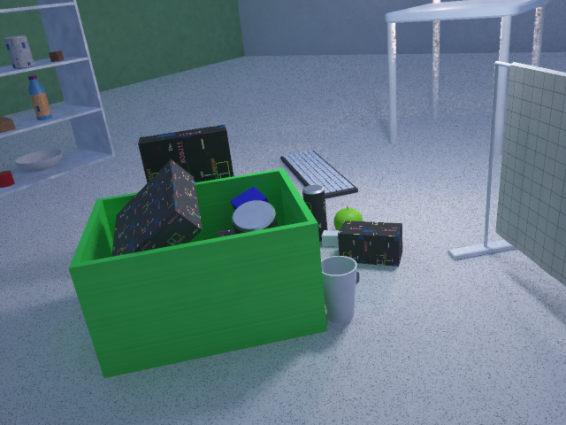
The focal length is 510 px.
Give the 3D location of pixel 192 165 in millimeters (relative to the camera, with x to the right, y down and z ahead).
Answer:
(-204, -107, 1139)

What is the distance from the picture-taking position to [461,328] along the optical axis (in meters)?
0.894

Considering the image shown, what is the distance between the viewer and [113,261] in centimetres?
79.5

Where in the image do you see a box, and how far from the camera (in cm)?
[159, 213], 85.9 cm

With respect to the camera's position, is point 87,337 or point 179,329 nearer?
point 179,329

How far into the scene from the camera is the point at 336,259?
95.4 centimetres

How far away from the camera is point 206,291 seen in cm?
84.7

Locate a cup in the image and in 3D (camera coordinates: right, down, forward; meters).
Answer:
(340, 287), at (0.102, 0.133, 0.902)

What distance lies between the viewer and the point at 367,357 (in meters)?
0.851

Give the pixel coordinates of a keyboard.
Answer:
(318, 173)

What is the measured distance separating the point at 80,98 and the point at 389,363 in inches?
72.01

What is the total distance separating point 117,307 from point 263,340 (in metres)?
0.259

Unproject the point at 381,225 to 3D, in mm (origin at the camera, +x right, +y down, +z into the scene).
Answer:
(221, 29, 1132)

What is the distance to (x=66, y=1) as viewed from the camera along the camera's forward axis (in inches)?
76.34

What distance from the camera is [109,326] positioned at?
2.746 feet

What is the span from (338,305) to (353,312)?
0.042 m

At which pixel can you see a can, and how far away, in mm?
(317, 205), 1206 mm

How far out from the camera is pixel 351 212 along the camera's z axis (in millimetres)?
1234

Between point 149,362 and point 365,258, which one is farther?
point 365,258

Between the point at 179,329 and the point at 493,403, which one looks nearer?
the point at 493,403

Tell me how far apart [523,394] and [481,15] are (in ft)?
3.923
